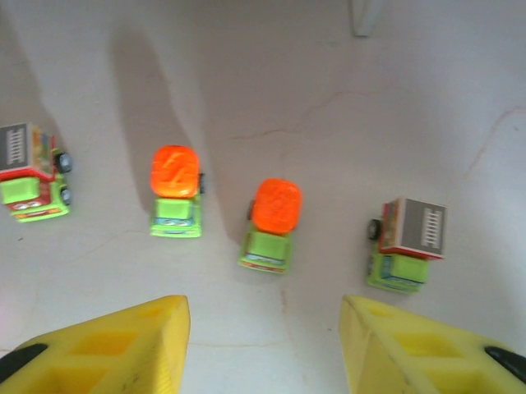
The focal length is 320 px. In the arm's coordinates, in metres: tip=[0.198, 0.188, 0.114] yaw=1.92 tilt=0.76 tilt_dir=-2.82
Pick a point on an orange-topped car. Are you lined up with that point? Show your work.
Orange-topped car: pixel (274, 209)
Spot straight below the gripper: (260, 302)
Error right in the picture ≈ 0.007 m
Error up in the picture ≈ 0.048 m
Picture right, in the arm's axes = (cos(yaw), sin(yaw)) = (cos(1.92), sin(1.92)) = (-0.342, 0.940)
Picture up, in the arm's axes = (-sin(yaw), cos(yaw)) = (-0.940, -0.342)
Move = error right * picture right + error up * picture up = 0.007 * (-0.342, 0.940) + 0.048 * (-0.940, -0.342) = (-0.048, -0.010) m
New position = tip + move = (0.198, 0.188) + (-0.048, -0.010) = (0.150, 0.178) m
Distance to move = sqrt((-0.048)^2 + (-0.010)^2) = 0.049 m
Lined up (within 0.02 m)? 0.049 >= 0.02, so no
